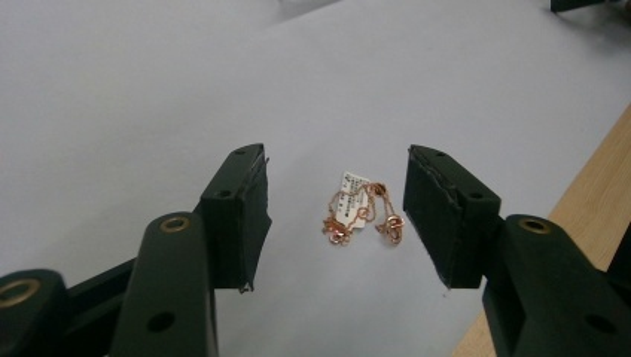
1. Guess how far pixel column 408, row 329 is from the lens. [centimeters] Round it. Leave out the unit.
14
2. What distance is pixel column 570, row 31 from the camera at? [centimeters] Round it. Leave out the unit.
32
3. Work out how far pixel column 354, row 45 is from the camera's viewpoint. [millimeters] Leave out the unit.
226
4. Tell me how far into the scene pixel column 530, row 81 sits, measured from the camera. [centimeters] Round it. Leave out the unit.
26
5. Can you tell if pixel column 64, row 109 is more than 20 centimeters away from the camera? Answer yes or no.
No.
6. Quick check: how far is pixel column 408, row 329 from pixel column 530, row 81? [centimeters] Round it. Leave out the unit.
23
